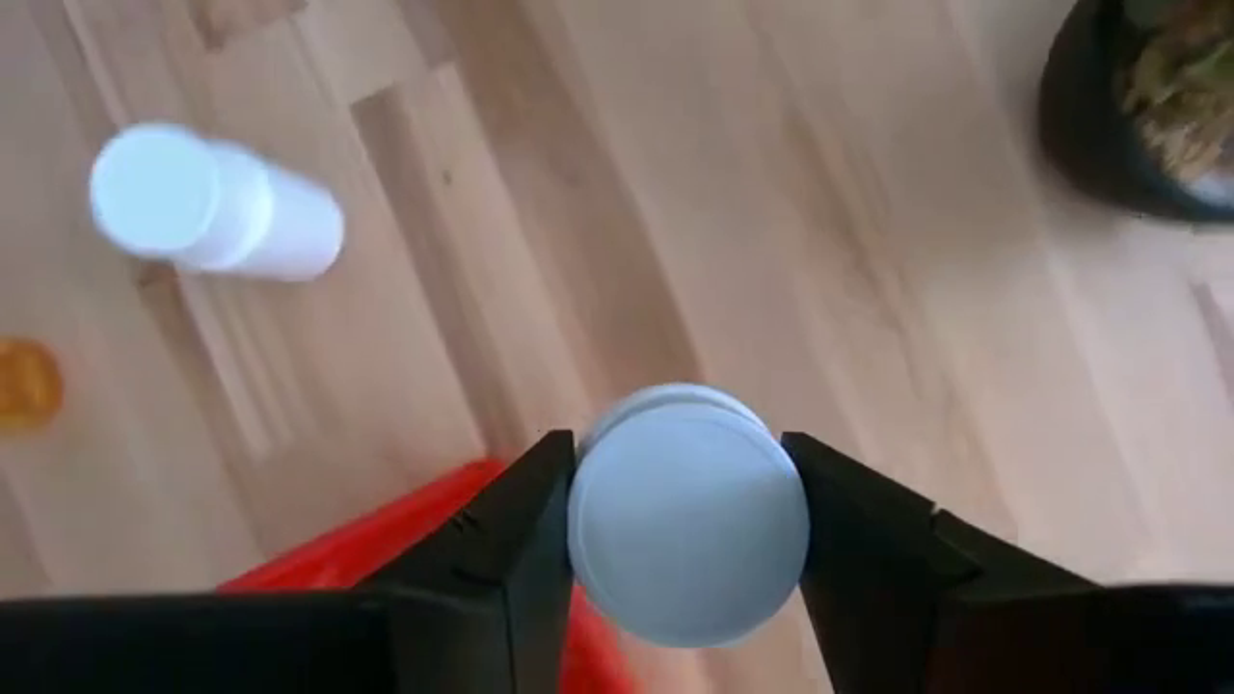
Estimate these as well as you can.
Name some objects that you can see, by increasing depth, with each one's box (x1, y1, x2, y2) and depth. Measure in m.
black plant pot: [1039, 0, 1234, 222], 0.190 m
orange round object: [0, 337, 64, 434], 0.233 m

